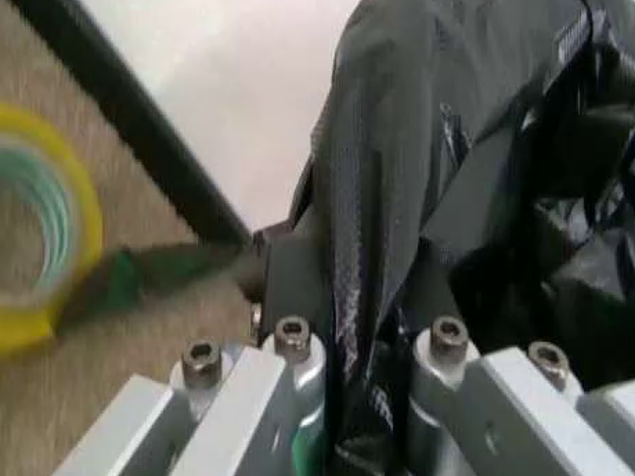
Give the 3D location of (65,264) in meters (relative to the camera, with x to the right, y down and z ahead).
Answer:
(-0.171, 0.014, 0.299)

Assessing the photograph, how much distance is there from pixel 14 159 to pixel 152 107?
0.114 metres

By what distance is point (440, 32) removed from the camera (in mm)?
119

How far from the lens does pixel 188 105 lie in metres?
0.373

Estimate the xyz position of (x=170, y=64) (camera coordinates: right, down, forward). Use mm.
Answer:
(-116, -104, 352)

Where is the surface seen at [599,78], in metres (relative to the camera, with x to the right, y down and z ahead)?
(0.092, -0.039, 0.148)

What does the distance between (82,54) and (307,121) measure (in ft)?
0.616

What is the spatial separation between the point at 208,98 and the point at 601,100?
11.32 inches

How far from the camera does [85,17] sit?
1.116 ft

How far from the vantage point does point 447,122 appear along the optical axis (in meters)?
0.115

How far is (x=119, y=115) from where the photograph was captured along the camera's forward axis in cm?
38.3

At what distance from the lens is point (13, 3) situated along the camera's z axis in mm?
337

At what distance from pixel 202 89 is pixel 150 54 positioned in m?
0.045

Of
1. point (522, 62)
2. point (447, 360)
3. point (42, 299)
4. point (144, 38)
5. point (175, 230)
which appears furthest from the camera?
point (175, 230)

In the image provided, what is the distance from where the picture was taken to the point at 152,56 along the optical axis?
13.80 inches

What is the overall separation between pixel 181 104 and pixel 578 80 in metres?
0.305

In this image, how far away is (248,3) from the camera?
1.025 ft

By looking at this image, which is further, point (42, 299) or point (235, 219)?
point (235, 219)

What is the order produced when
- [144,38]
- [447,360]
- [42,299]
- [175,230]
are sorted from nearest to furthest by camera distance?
[447,360], [42,299], [144,38], [175,230]

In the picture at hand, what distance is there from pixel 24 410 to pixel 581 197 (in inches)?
12.99

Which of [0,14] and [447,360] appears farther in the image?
[0,14]

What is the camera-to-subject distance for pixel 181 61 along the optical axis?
1.145 ft

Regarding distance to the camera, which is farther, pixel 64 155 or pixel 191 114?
pixel 191 114
